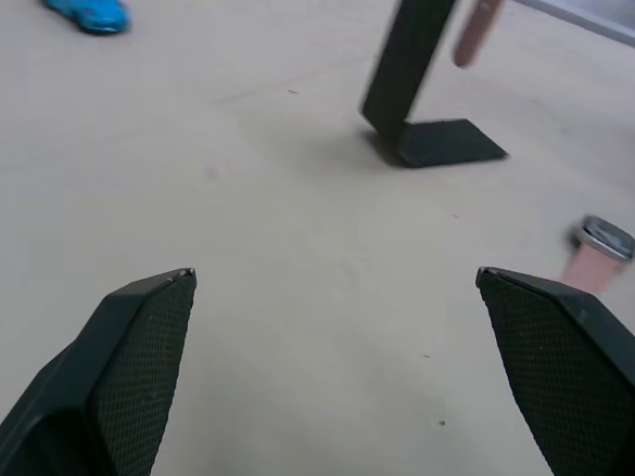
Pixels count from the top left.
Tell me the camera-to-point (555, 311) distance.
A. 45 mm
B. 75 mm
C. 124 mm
B
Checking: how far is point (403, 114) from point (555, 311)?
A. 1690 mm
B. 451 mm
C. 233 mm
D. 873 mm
C
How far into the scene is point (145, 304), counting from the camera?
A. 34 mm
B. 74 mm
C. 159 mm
B
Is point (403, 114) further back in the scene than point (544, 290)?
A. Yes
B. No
A
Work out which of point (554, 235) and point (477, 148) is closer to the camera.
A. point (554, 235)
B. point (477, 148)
A
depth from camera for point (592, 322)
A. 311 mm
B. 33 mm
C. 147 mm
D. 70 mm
D
